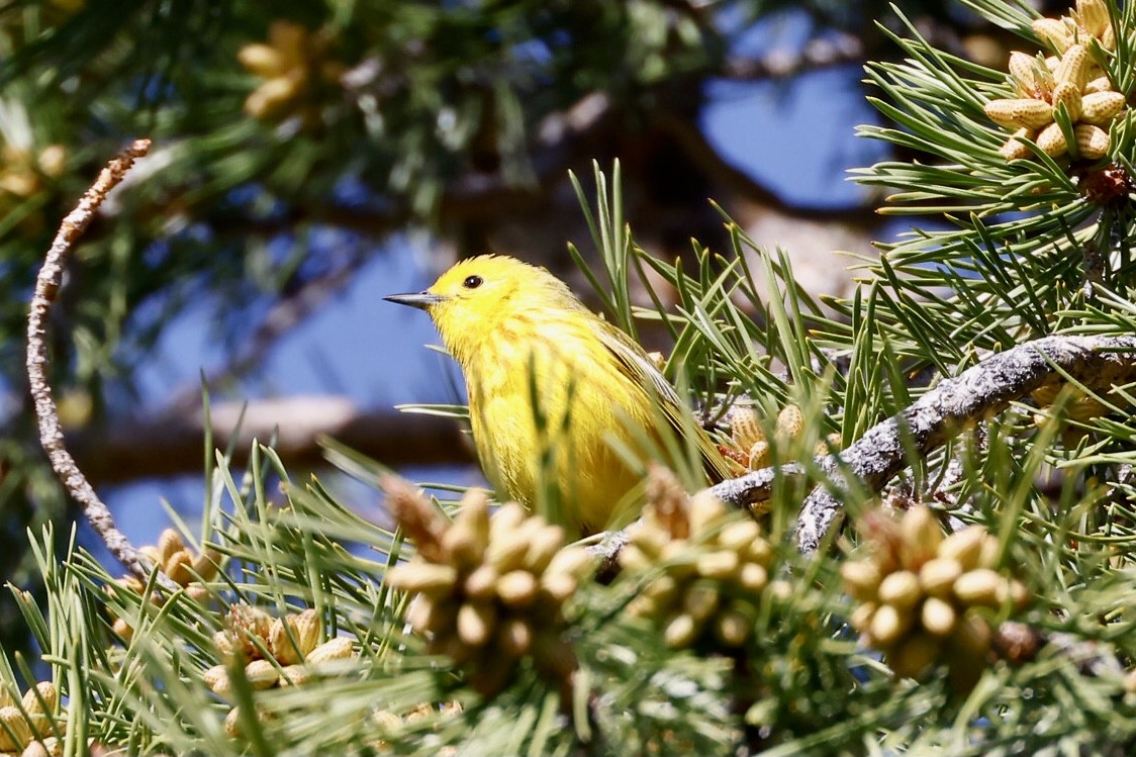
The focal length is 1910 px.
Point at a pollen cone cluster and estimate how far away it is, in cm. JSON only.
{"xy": [486, 584], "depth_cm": 32.2}
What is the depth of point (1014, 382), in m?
0.403
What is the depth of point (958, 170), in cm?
44.3
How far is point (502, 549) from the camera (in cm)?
32.3
